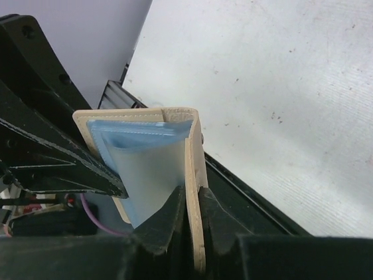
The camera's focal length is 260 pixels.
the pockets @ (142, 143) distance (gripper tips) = 1.5 inches
